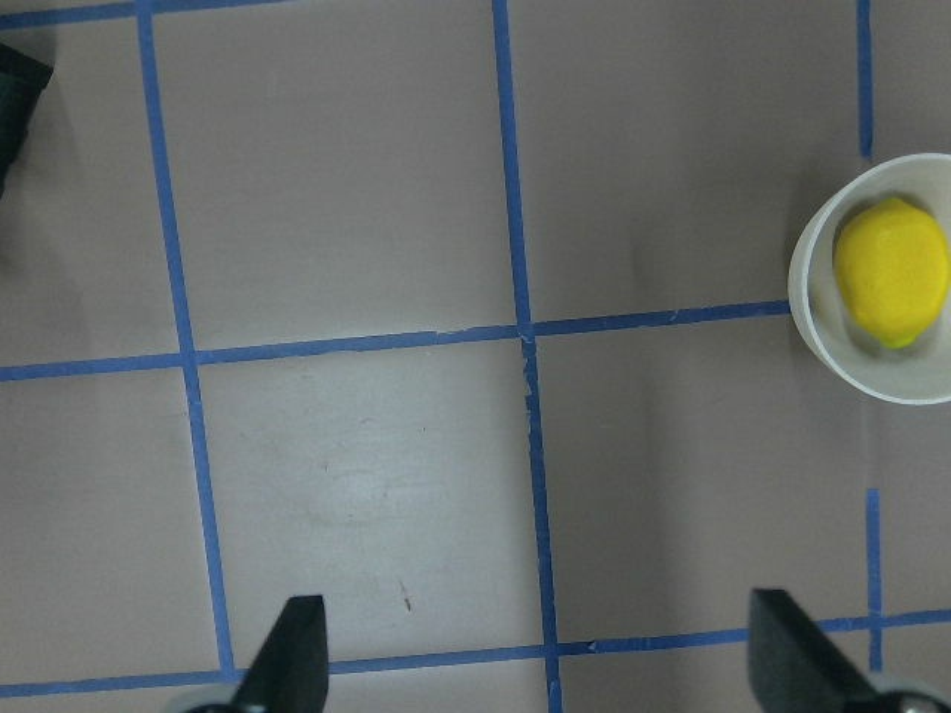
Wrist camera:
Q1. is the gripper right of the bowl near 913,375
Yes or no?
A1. No

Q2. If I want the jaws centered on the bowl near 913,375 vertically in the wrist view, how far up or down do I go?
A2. Shift 0.014 m up to line up.

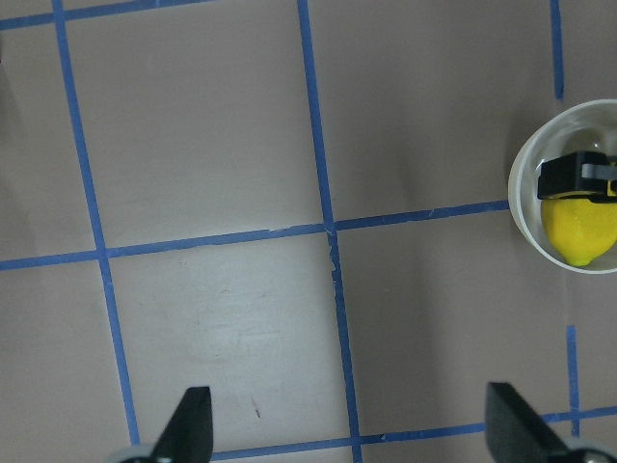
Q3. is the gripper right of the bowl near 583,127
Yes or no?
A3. No

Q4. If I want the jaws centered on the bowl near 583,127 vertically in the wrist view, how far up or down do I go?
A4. Shift 0.129 m up to line up.

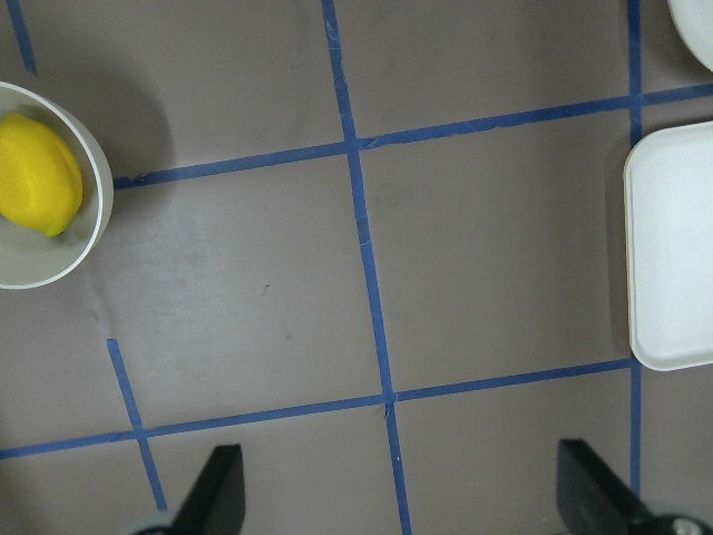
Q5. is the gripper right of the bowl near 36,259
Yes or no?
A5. Yes

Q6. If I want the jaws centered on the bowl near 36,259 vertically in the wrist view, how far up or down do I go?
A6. Shift 0.035 m up to line up.

